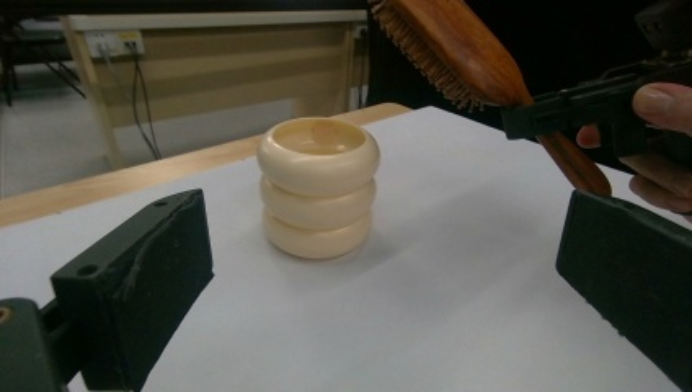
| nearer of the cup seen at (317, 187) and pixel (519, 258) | The cup seen at (317, 187). |
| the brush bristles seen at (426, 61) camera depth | 24.9 cm. |
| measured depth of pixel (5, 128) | 222.0 cm. |
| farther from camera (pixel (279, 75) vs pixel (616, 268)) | Pixel (279, 75). |
